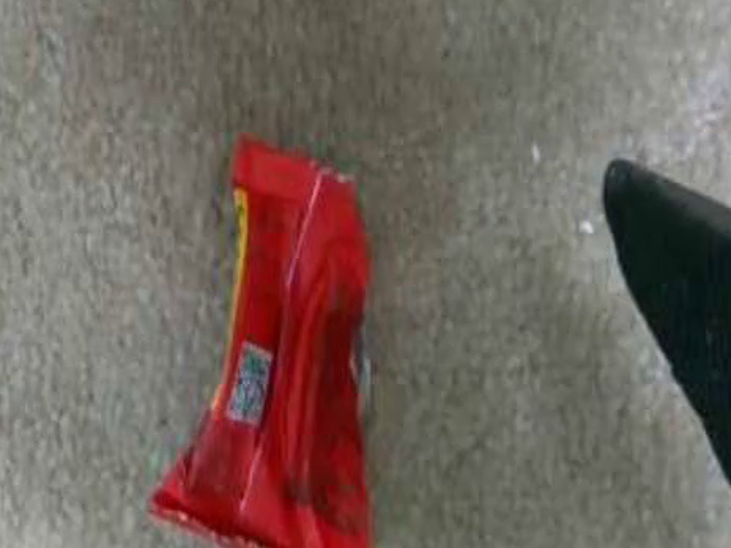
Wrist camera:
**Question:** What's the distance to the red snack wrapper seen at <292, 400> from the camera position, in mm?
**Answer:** 180

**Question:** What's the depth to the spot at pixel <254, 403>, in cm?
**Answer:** 17.6

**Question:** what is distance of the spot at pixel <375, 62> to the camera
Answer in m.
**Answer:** 0.193

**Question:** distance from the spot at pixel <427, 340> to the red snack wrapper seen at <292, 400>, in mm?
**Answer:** 37

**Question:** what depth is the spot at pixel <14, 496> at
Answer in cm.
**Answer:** 18.3

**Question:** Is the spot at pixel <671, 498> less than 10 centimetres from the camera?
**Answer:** No.

